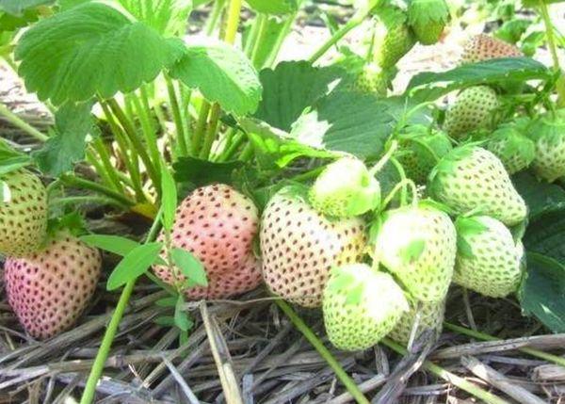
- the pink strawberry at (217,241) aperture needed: 32 millimeters
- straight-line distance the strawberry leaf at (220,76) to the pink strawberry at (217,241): 49 millimeters
